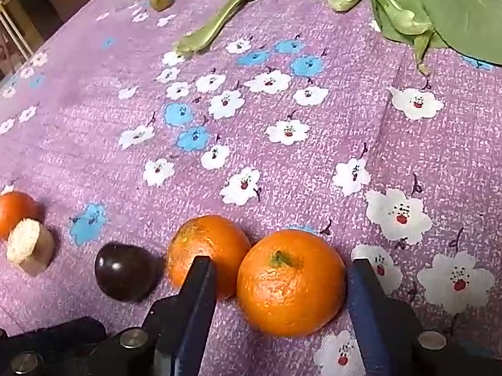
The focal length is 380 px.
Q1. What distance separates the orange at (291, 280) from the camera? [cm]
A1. 10.7

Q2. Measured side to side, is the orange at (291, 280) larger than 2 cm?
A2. Yes

